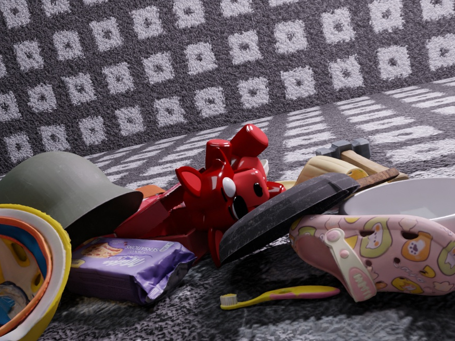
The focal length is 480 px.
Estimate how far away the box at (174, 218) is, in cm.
77.5
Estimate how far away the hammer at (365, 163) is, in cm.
97.3
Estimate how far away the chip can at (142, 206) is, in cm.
89.8
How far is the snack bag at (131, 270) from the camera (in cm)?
66.4
